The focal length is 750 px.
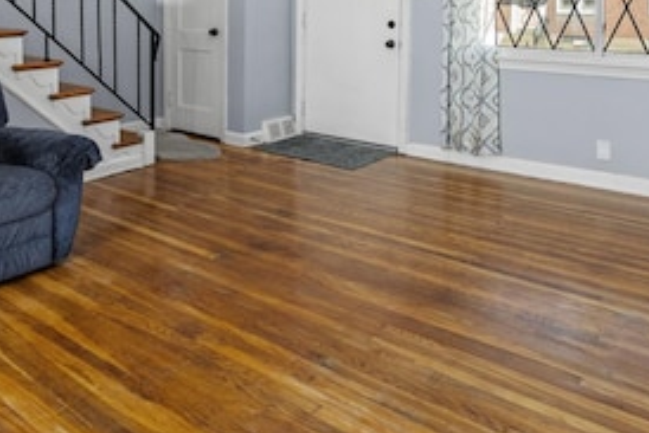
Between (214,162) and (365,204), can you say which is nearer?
(365,204)

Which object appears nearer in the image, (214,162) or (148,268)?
(148,268)

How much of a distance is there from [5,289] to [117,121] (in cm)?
217

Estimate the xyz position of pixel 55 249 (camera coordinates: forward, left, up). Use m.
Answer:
(3.43, 1.25, -0.15)

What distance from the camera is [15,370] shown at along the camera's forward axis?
8.48 ft

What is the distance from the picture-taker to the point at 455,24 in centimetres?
544

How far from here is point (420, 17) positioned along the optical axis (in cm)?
575

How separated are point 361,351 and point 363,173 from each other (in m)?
2.71

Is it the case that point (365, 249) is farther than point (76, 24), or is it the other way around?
point (76, 24)

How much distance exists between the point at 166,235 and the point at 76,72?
9.24 feet

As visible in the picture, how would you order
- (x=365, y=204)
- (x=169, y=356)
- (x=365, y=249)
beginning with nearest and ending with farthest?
1. (x=169, y=356)
2. (x=365, y=249)
3. (x=365, y=204)

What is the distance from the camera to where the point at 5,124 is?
3840 millimetres

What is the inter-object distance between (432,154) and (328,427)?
383 centimetres

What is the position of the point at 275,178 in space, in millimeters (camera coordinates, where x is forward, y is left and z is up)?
(5247, 350, 277)

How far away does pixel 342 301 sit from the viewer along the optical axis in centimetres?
326

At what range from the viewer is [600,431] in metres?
2.40

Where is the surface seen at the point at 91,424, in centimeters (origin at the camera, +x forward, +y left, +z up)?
(230, 71, -62)

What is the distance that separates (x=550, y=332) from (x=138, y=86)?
4.41 metres

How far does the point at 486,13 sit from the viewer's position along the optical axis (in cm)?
534

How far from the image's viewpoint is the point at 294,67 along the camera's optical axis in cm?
656

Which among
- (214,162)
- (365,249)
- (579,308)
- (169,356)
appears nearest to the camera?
(169,356)

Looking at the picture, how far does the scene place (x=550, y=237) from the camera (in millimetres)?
4165

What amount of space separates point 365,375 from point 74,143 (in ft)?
5.75
